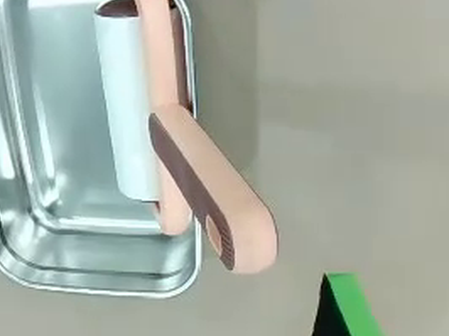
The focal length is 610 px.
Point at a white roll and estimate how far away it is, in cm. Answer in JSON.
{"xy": [119, 41], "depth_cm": 28.5}
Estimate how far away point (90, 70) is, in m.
0.347
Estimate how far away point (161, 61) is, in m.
0.275
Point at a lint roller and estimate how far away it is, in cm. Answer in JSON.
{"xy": [167, 164], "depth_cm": 25.9}
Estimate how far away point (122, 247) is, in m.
0.371
